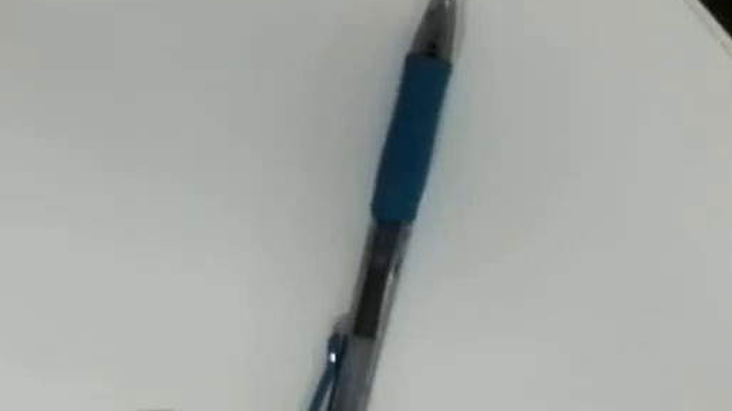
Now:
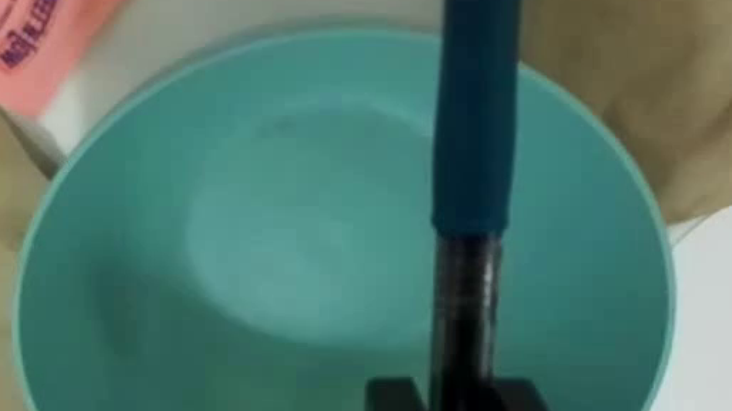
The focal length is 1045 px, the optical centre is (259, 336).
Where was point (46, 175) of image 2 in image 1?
out of view
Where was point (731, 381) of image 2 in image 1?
out of view
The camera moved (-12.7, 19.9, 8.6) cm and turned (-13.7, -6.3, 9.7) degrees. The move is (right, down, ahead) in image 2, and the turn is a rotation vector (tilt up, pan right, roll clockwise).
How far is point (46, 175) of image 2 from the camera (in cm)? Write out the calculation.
Match in image 1: out of view, so can't triangulate
Depth by eye ≈ 31.5 cm
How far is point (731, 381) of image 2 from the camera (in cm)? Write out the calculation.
Match in image 1: out of view, so can't triangulate
Depth by eye ≈ 35.8 cm
